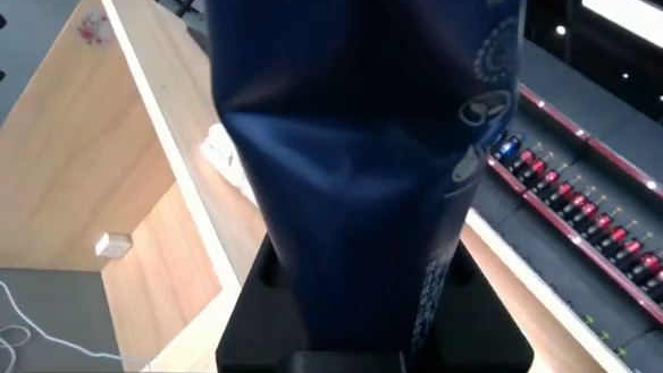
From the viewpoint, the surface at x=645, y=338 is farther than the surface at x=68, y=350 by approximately 63.9 cm.
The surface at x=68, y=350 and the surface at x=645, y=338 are 238.8 cm apart.
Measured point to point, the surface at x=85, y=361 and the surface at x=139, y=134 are 72.8 cm apart.
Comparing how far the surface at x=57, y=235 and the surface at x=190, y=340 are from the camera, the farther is the surface at x=57, y=235.
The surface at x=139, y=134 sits 112.0 cm from the camera.
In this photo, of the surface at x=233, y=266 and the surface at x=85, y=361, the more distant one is the surface at x=85, y=361.
